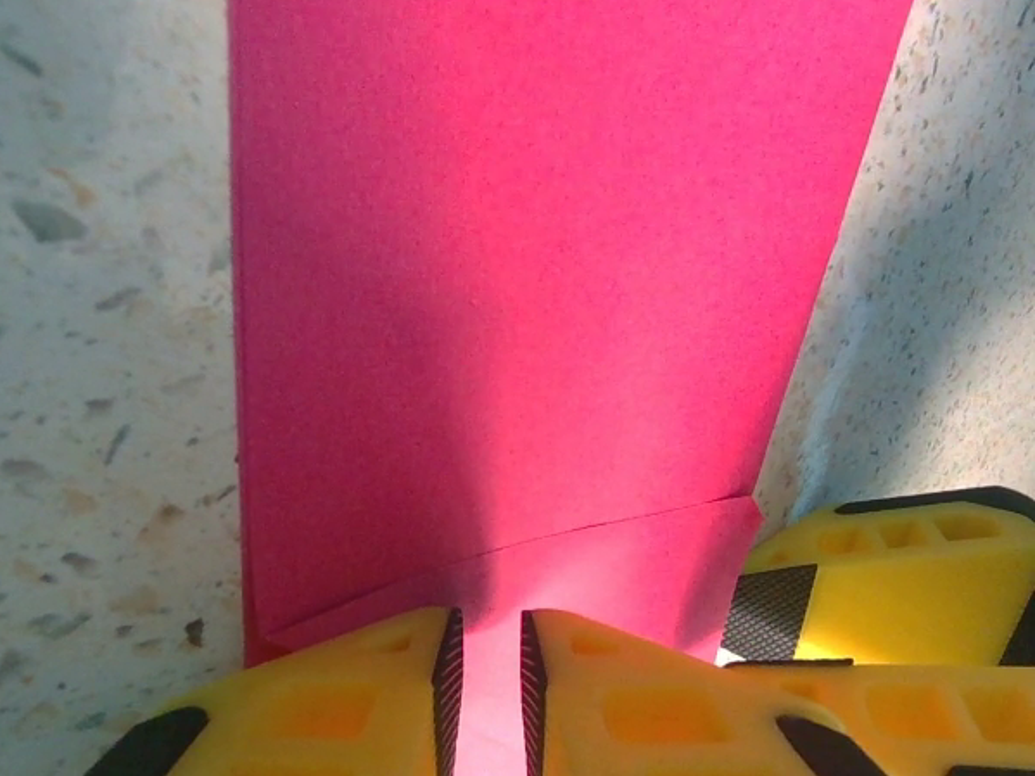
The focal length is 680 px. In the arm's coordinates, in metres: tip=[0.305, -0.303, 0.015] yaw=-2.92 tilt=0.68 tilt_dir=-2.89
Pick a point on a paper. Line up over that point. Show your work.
Paper: at (538, 209)
Where the gripper would land: (475, 623)
Gap right in the image ≈ 0.010 m
Gap up in the image ≈ 0.056 m
Image right, in the arm's axes = (cos(yaw), sin(yaw)) = (cos(-2.92), sin(-2.92)) = (-0.976, -0.220)
Image up, in the arm's axes = (-sin(yaw), cos(yaw)) = (0.220, -0.976)
Move = gap right × image right + gap up × image up = 0.010 × (-0.976, -0.220) + 0.056 × (0.220, -0.976) = (0.003, -0.057) m
New position = tip + move = (0.305, -0.303) + (0.003, -0.057) = (0.308, -0.360) m
Distance to move = √(0.003² + (-0.057)²) = 0.057 m
Lined up before moving (within 0.02 m)? 0.057 ≥ 0.02, so no
